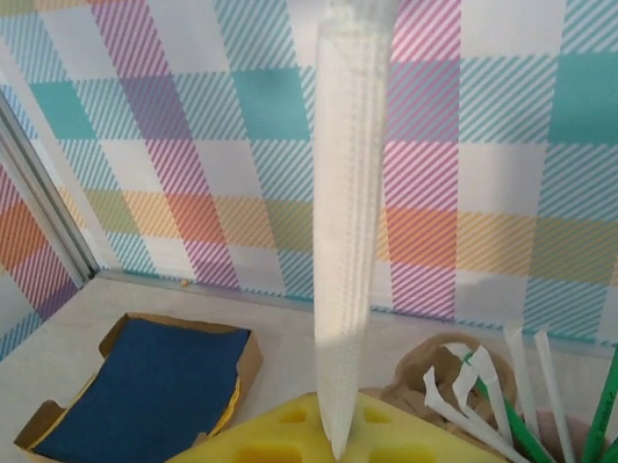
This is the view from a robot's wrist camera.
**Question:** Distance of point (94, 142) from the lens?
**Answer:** 0.709 m

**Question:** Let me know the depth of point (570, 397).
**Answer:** 0.492 m

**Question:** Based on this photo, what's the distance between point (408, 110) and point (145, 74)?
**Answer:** 0.342 m

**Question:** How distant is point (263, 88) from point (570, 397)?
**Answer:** 0.500 m

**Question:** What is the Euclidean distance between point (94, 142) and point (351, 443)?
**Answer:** 0.741 m

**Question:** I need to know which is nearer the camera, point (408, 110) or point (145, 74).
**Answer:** point (408, 110)

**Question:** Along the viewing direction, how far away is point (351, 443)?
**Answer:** 0.068 m

